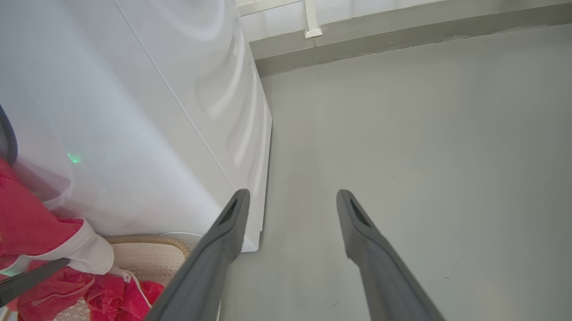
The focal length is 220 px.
Q: What depth does the camera see the spot at [495, 70] at, in m? Return JSON.
A: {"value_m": 0.686}
Q: Does the spot at [91, 291] appear closer to the camera than the spot at [402, 207] in this picture? Return JSON.
A: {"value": true}
Q: Give the depth of the spot at [199, 260] relative to the camera. Give it in m. Return JSON.
A: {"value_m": 0.070}
